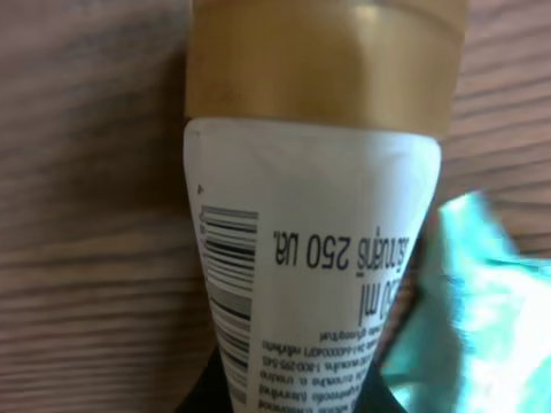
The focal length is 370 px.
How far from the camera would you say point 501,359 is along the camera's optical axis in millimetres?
129

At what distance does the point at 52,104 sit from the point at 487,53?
134mm

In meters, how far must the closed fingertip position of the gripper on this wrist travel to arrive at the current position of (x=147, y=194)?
0.062

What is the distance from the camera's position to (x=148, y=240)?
12.5cm

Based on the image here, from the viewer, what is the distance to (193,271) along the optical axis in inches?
5.09

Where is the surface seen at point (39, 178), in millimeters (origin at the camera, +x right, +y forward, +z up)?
(-73, 116, 9)

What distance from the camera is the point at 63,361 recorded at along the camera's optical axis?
136mm

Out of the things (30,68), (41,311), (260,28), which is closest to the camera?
(260,28)

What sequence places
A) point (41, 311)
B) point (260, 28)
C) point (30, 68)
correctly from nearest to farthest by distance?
point (260, 28) < point (30, 68) < point (41, 311)

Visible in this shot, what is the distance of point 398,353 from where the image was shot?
0.448 ft

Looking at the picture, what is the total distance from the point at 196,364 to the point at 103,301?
4.1 cm

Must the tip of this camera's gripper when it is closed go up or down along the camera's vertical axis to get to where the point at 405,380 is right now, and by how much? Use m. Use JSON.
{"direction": "down", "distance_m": 0.030}

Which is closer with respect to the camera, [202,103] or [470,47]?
[202,103]

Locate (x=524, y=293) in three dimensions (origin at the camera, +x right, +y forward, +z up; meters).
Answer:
(0.086, 0.126, -0.030)

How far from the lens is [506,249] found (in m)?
0.134

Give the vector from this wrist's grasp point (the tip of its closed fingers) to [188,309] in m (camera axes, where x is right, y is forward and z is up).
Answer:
(-0.032, 0.038, -0.003)

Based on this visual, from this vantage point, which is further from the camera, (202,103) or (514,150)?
(514,150)

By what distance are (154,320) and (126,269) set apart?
22 mm

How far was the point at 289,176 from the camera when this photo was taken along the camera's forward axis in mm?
54

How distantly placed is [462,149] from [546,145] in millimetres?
31

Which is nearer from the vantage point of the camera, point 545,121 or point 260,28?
point 260,28

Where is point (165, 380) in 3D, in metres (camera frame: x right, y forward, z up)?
(-0.042, 0.141, -0.066)

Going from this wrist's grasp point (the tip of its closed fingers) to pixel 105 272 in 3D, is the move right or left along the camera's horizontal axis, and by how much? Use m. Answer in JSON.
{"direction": "left", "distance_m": 0.059}

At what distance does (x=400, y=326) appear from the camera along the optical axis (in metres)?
0.137

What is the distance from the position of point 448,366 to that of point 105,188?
0.424 feet

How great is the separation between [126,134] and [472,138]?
11.2cm

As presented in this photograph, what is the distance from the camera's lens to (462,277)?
12.2cm
